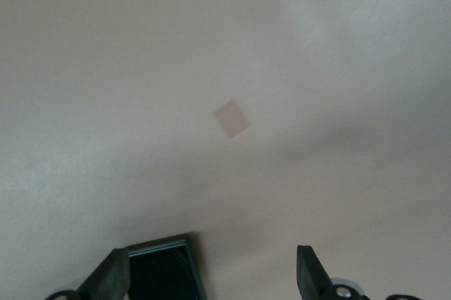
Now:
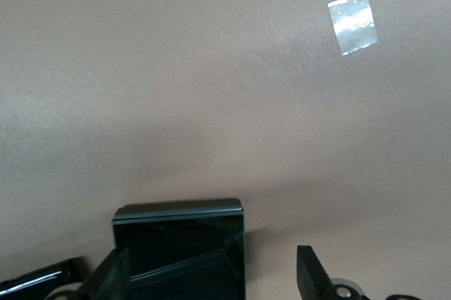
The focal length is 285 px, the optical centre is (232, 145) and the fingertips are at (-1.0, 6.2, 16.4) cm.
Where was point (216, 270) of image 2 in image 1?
[179, 278]
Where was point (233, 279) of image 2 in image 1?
[190, 282]
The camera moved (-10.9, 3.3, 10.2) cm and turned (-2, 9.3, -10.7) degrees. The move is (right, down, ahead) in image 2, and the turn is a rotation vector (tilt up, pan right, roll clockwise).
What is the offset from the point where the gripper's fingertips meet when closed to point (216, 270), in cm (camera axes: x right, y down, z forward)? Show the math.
Same point in image 1: (179, 278)
Lens distortion: small
Corrected for the turn = (179, 278) rotated by (2, -9.3, 10.7) degrees = (106, 256)
Disparity in x = 106 − 216 = -110 px
Pixels from centre = 106 − 232 = -126 px
Depth = (focal length × move right − pixels from centre × move ahead) / disparity = (285 × (-10.9) − (-126) × 10.2) / (-110) = (-3106.5 − (-1285.2)) / (-110) = -1821.3 / (-110) = 16.6 cm
Right of the camera = (x − centre x) × depth / focal length = (216 − 232) × 16.6 / 285 = -0.9 cm
Down from the camera = (y − centre y) × depth / focal length = (270 − 145) × 16.6 / 285 = 7.3 cm
Offset = (right, down, depth) − fingertips = (-0.9, 7.3, 16.6) − (-1.0, 6.2, 16.4) = (0.1, 1.1, 0.2) cm
Between the fingers? maybe
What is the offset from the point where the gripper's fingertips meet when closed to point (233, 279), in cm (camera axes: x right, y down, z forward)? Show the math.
Same point in image 1: (190, 282)
Lens distortion: small
Corrected for the turn = (190, 282) rotated by (2, -9.3, 10.7) degrees = (117, 261)
Disparity in x = 117 − 233 = -116 px
Pixels from centre = 117 − 232 = -115 px
Depth = (focal length × move right − pixels from centre × move ahead) / disparity = (285 × (-10.9) − (-115) × 10.2) / (-116) = (-3106.5 − (-1173)) / (-116) = -1933.5 / (-116) = 16.7 cm
Right of the camera = (x − centre x) × depth / focal length = (233 − 232) × 16.7 / 285 = 0.1 cm
Down from the camera = (y − centre y) × depth / focal length = (279 − 145) × 16.7 / 285 = 7.9 cm
Offset = (right, down, depth) − fingertips = (0.1, 7.9, 16.7) − (-1.0, 6.2, 16.4) = (1.1, 1.7, 0.3) cm
Between the fingers? maybe
